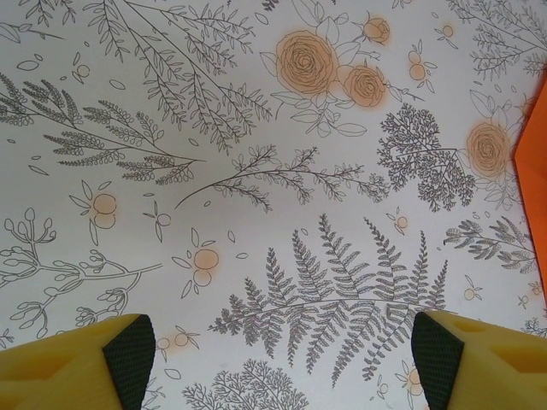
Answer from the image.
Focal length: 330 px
Looking down the gripper's axis, the fingertips are behind the paper located at (278, 178) by 4.4 in.
To line the gripper up with the drawn rose located at (306, 59), it should move 0.6 in to the right and 2.5 in up.
Looking through the camera, the drawn rose located at (306, 59) is about 7.9 in away.
